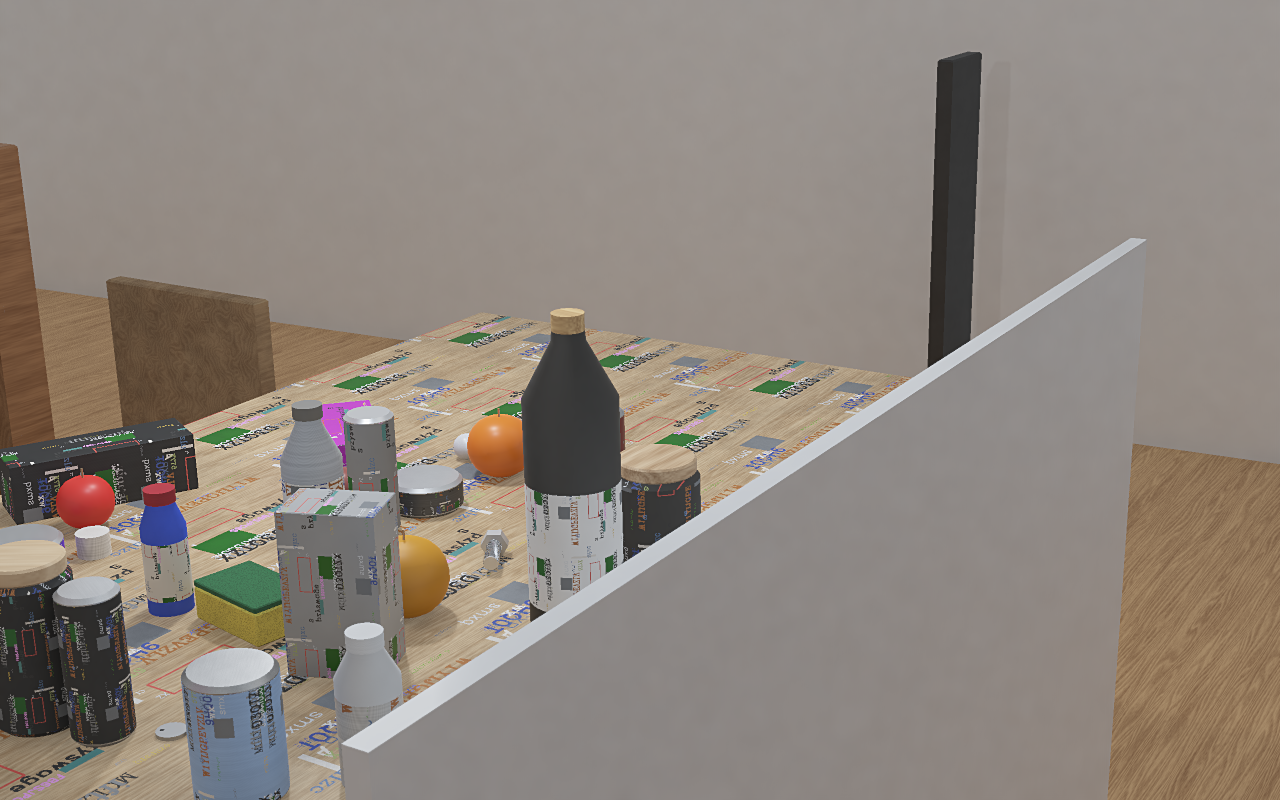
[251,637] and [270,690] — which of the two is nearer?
[270,690]

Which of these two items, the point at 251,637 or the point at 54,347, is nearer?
the point at 251,637

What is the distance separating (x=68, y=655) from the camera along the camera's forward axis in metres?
1.423

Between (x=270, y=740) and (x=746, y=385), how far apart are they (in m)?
1.147

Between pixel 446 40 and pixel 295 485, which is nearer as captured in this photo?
pixel 295 485

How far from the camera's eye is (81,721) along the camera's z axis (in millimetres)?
1439

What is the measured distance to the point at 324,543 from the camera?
4.985 feet

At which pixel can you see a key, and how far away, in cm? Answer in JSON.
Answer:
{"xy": [171, 731], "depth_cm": 146.6}

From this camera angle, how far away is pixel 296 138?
5.492 m

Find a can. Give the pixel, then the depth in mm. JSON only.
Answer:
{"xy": [371, 451], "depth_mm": 1839}

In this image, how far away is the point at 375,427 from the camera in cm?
183.3

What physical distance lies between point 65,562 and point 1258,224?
3.377 meters

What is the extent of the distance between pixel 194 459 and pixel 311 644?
533 millimetres

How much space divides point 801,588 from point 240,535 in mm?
712

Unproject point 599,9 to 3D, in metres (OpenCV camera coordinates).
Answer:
(-0.112, -1.080, 4.850)

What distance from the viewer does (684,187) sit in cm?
487.7

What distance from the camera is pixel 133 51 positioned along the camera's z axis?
5717mm

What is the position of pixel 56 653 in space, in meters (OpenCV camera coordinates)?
(-0.483, 0.210, 1.452)

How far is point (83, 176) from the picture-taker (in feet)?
19.635
